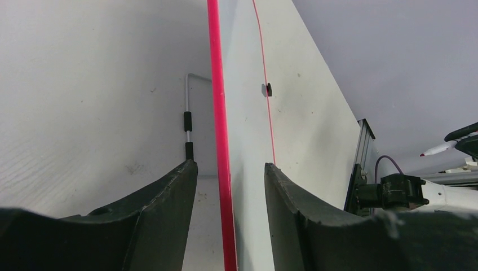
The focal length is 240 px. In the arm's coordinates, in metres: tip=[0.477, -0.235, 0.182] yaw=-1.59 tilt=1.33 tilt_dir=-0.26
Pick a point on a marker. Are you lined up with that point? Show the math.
Marker: at (448, 145)
Going straight down, the gripper lands at: (127, 190)
Error right in the picture ≈ 0.305 m
Error up in the picture ≈ 0.067 m
Picture right, in the arm's axes = (cos(yaw), sin(yaw)) = (cos(-1.59), sin(-1.59)) = (-0.019, -1.000)
Picture up, in the arm's axes = (-sin(yaw), cos(yaw)) = (1.000, -0.019)
Move = error right * picture right + error up * picture up = 0.305 * (-0.019, -1.000) + 0.067 * (1.000, -0.019) = (0.061, -0.306) m
Goal = tip + move = (0.477, -0.235) + (0.061, -0.306) = (0.538, -0.541) m
Length of the move = sqrt(0.061^2 + (-0.306)^2) = 0.312 m
Lined up (within 0.02 m)? 0.312 >= 0.02, so no
